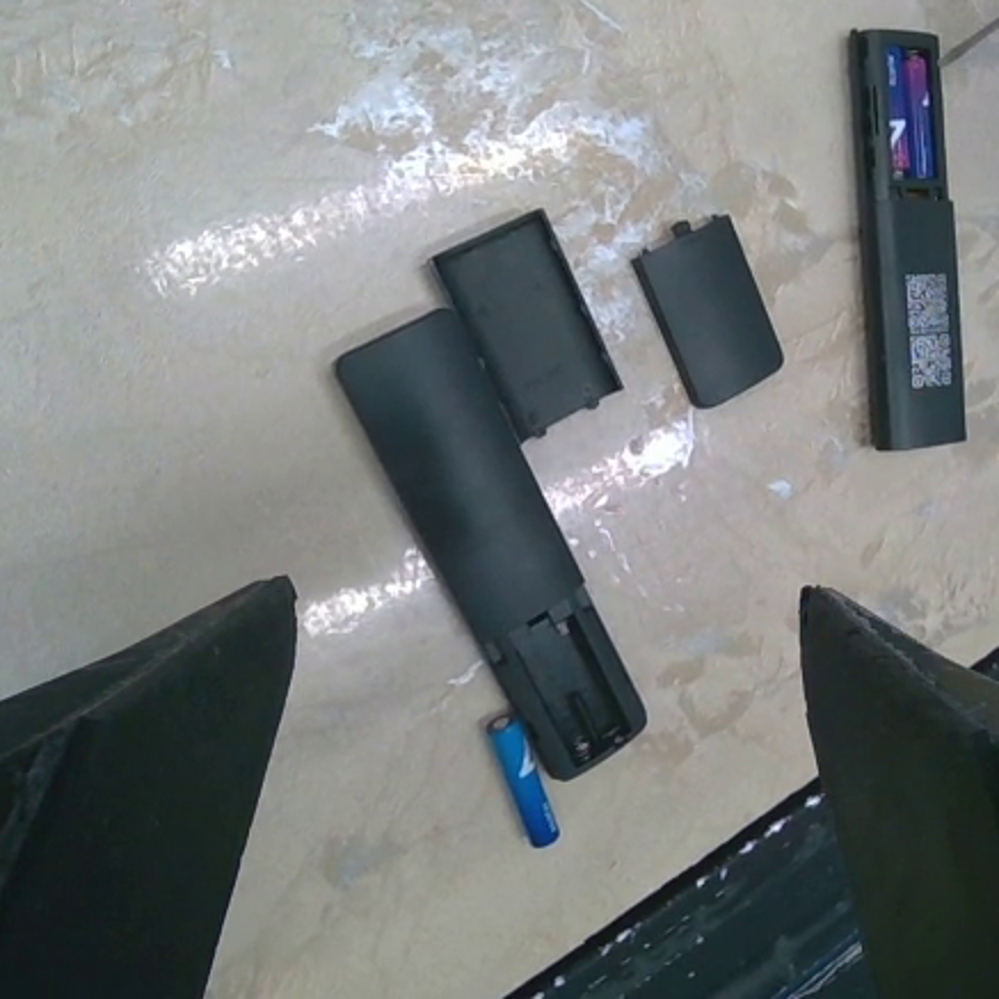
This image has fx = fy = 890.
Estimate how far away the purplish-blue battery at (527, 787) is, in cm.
29.0
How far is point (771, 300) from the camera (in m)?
0.311
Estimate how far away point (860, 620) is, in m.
0.123
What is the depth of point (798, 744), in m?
0.328
